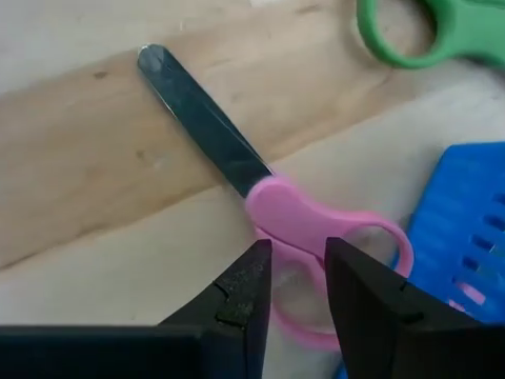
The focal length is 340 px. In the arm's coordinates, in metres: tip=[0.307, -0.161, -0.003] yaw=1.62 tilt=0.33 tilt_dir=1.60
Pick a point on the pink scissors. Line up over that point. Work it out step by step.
Pink scissors: pixel (275, 212)
Where the gripper would land: (289, 240)
Error right in the image: about -0.004 m
Error up in the image: about 0.011 m
Image right, in the arm's axes = (cos(yaw), sin(yaw)) = (cos(1.62), sin(1.62)) = (-0.049, 0.999)
Image up, in the arm's axes = (-sin(yaw), cos(yaw)) = (-0.999, -0.049)
Move = error right * image right + error up * image up = -0.004 * (-0.049, 0.999) + 0.011 * (-0.999, -0.049) = (-0.011, -0.005) m
Target = tip + move = (0.307, -0.161) + (-0.011, -0.005) = (0.296, -0.166) m
Length of the move = sqrt((-0.011)^2 + (-0.005)^2) = 0.012 m
Lined up already (within 0.02 m)? 0.012 < 0.02, so yes
